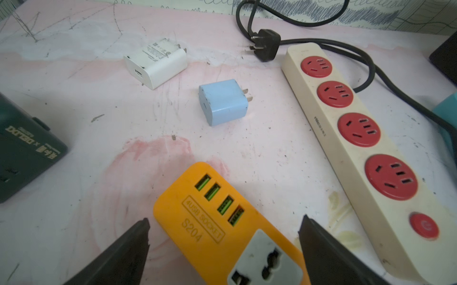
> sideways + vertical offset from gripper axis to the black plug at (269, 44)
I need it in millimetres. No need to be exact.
right 61 mm; up 97 mm
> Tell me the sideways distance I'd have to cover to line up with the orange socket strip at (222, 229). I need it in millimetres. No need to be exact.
left 2 mm
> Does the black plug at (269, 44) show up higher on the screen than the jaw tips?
yes
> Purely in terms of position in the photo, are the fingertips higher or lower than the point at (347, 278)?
higher
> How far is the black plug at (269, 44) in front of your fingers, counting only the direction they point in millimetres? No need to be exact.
193 mm
